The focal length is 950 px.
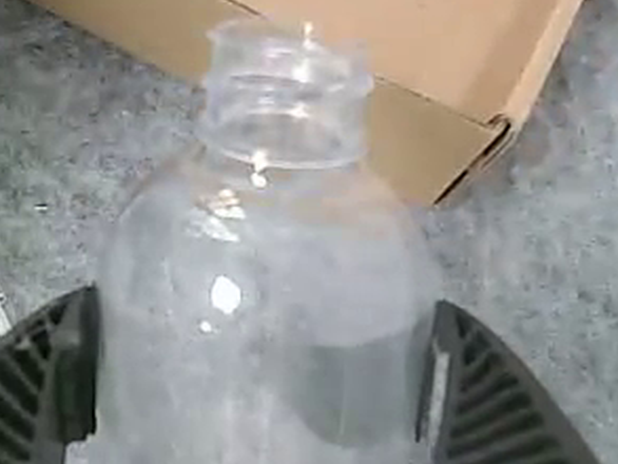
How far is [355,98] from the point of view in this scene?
13.2 cm

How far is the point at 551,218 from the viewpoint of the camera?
239 mm

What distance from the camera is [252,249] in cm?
12.5

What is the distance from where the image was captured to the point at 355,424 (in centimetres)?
13.2

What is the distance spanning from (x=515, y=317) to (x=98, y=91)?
4.52 inches

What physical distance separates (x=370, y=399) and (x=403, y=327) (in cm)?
1.1

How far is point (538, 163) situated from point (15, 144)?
0.13 m

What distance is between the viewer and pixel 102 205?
0.734 feet

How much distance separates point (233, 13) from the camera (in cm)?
19.8

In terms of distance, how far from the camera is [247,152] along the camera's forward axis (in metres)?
0.13

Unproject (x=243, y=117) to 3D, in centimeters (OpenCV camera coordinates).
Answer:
(-0.9, -1.6, 12.8)

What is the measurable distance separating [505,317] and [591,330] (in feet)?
0.07

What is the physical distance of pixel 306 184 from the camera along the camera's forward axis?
5.09 inches

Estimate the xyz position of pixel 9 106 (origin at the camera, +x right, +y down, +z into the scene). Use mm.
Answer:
(-73, -31, 227)

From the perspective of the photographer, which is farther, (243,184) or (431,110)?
(431,110)

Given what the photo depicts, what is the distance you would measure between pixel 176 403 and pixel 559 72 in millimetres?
162

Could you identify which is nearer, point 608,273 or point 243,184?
point 243,184

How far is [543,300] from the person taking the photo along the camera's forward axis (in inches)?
9.16

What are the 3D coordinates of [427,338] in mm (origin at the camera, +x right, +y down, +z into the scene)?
(16, 15, 135)

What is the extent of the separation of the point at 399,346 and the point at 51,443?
0.158ft
